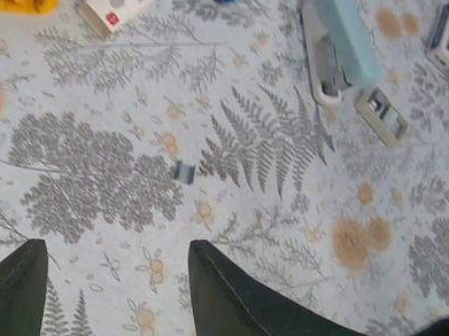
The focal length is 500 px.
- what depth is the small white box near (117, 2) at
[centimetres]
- Around 36.2 centimetres.
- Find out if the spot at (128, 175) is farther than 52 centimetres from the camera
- No.
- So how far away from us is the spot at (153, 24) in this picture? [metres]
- Close to 0.397 metres.
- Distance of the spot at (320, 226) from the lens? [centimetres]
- Roughly 44.9 centimetres.
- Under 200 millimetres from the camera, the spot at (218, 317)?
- Yes.
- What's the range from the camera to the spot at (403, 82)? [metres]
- The depth is 0.577 metres.
